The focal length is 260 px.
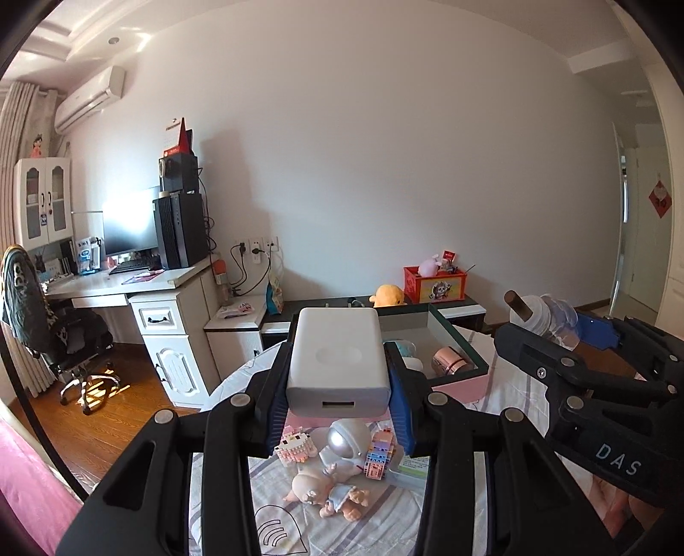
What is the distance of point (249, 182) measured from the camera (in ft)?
4.456

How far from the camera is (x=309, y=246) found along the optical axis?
4.850ft

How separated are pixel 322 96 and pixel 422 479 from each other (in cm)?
165.0

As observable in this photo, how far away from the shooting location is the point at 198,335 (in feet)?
3.672

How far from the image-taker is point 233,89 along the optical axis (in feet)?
3.902

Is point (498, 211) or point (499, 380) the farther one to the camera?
point (498, 211)

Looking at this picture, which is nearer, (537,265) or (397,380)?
(397,380)

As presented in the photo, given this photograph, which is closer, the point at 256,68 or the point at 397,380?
the point at 397,380

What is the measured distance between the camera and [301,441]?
249mm

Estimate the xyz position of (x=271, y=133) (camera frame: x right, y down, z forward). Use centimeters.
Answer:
(-36.5, -83.7, 129.1)

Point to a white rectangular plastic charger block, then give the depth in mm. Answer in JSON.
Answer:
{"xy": [337, 364], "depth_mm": 97}

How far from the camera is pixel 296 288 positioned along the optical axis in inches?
60.53

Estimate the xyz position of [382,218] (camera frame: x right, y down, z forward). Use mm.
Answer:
(265, -357, 1461)

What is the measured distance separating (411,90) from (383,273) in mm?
1173

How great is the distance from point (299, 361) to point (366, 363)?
0.084ft

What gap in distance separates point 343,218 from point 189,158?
3.023 ft

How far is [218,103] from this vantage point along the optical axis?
1207mm

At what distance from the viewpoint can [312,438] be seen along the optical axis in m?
0.279
